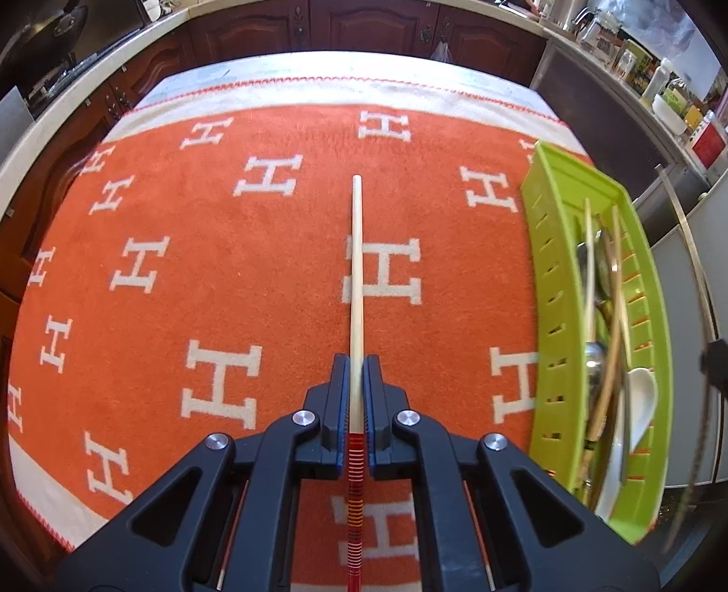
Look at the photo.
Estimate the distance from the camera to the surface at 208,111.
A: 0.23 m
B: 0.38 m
A
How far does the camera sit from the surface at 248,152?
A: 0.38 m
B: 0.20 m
B
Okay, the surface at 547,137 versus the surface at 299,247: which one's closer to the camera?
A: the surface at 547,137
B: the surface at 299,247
B
